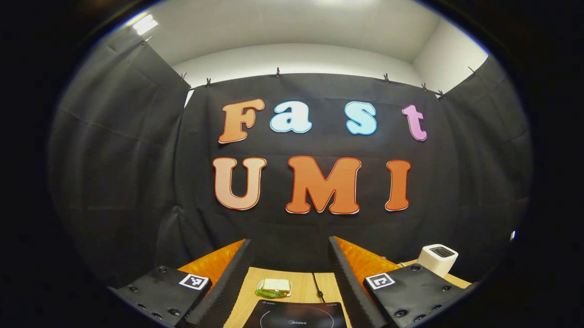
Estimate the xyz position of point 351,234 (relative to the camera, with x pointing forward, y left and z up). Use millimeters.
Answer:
(690, -297, -392)

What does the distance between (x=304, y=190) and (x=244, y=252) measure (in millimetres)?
643

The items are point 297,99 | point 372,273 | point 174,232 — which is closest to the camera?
point 372,273

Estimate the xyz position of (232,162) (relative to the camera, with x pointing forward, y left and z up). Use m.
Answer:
(0.801, 0.310, 0.011)

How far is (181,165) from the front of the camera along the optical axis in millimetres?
768

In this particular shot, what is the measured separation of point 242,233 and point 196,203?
12.91 inches

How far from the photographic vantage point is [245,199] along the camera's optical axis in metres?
0.765

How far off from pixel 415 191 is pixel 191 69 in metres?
3.481

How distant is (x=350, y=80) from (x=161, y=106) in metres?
1.190

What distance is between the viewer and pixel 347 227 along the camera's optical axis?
2.302 feet

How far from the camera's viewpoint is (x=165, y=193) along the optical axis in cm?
64.4

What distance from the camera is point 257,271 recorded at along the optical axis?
62.1cm

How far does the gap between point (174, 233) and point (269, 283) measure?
1.825ft

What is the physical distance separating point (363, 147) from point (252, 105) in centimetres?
67.5

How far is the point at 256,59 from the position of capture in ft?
6.743

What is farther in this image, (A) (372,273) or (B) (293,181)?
(B) (293,181)

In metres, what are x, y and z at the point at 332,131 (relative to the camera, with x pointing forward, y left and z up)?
(0.793, -0.204, 0.189)

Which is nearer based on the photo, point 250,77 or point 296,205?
point 296,205

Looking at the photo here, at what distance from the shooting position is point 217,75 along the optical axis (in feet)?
6.668

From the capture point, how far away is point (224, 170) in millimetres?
796

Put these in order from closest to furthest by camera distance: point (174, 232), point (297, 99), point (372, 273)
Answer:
point (372, 273) → point (174, 232) → point (297, 99)

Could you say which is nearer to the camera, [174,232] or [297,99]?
[174,232]

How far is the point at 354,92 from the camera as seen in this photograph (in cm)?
83.9
